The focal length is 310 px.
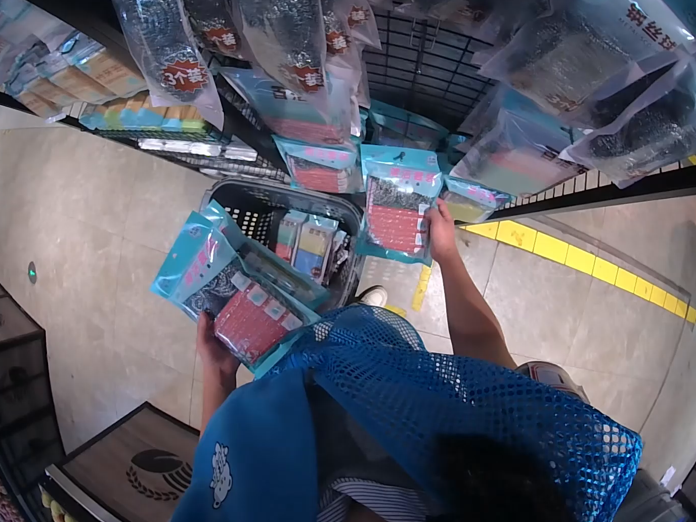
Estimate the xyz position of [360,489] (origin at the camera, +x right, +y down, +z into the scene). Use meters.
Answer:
(0.011, 0.140, 0.153)

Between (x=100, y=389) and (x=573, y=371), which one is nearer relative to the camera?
(x=573, y=371)

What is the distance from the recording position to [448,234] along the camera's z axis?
1.678 ft

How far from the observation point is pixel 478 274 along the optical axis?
4.038 ft

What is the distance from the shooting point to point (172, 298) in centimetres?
40.7

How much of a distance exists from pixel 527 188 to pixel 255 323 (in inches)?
17.35

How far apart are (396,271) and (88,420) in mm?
2535

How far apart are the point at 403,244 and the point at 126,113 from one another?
1.962ft

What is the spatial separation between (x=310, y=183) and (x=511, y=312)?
41.54 inches

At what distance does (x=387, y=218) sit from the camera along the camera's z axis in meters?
0.573

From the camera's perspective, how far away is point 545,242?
47.86 inches

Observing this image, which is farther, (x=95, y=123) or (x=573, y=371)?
(x=573, y=371)

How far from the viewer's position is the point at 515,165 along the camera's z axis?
1.173 feet

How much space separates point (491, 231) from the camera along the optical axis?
4.050 ft

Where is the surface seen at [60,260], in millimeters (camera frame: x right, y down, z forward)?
(-1953, -2, 1437)

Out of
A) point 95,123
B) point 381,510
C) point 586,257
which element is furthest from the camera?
point 586,257

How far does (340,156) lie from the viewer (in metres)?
0.575

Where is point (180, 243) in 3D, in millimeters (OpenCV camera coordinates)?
(-220, -23, 367)

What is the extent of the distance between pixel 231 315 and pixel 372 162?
36.7cm

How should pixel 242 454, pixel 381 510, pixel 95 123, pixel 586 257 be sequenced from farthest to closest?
pixel 586 257, pixel 95 123, pixel 242 454, pixel 381 510

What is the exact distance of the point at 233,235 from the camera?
1.340ft

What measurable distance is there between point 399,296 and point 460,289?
33.03 inches
